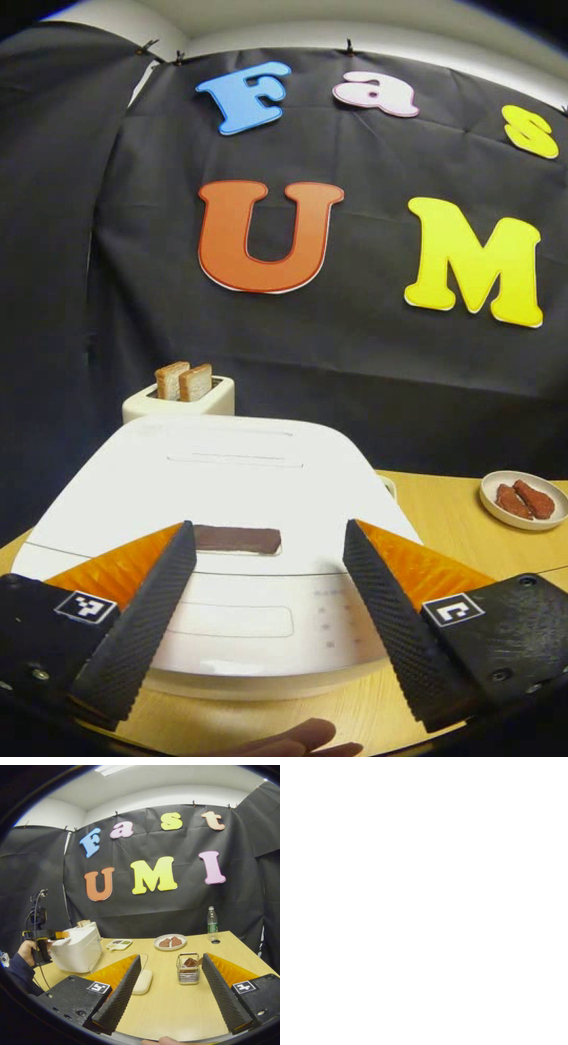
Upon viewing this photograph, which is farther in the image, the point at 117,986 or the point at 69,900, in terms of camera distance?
the point at 69,900

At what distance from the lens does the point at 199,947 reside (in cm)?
59.0

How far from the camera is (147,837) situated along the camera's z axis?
0.95 meters

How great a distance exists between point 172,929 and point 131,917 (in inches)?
13.43

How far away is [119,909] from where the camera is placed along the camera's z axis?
3.434ft

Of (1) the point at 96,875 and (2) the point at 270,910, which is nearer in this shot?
(2) the point at 270,910

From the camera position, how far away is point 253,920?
0.69 metres

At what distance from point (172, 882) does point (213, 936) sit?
52.2 centimetres

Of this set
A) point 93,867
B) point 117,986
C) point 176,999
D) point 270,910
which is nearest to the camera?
point 117,986

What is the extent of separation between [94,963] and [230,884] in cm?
105.9

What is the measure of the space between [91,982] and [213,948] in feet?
2.12

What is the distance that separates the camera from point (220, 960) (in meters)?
0.10

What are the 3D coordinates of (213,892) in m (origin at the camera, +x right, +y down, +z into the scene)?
(0.536, -0.111, 0.807)

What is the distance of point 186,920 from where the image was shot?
34.58 inches

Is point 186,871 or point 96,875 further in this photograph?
point 96,875

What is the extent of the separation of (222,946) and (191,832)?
3.369 ft

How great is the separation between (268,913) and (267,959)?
1.691 feet

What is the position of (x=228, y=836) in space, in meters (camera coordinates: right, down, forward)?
(0.680, -0.670, 0.701)

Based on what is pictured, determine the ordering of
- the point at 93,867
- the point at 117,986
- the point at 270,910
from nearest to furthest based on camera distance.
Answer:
the point at 117,986, the point at 270,910, the point at 93,867

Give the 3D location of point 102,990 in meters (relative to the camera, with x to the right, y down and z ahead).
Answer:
(-0.032, 0.068, 0.069)

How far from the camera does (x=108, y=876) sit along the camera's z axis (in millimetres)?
1067

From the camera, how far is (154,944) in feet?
2.30

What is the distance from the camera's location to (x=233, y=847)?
709 millimetres
